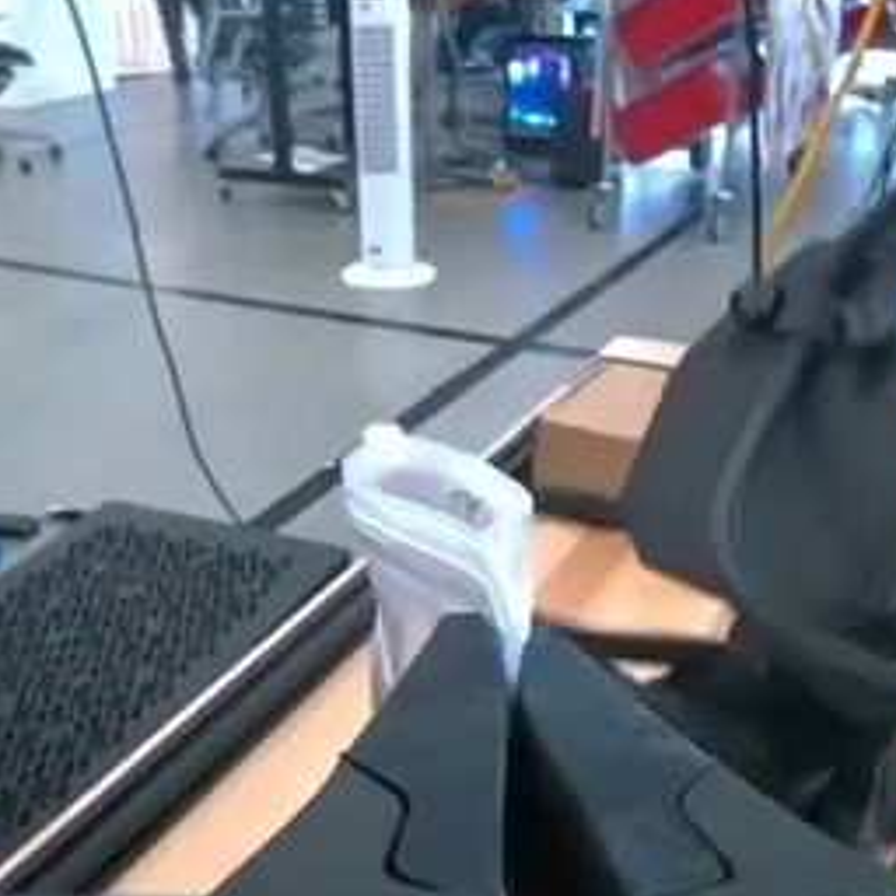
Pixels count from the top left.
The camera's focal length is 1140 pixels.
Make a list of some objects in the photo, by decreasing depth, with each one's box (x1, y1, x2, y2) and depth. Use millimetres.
1. red plastic bin: [612, 56, 756, 164]; 3549 mm
2. cardboard box: [532, 340, 682, 500]; 627 mm

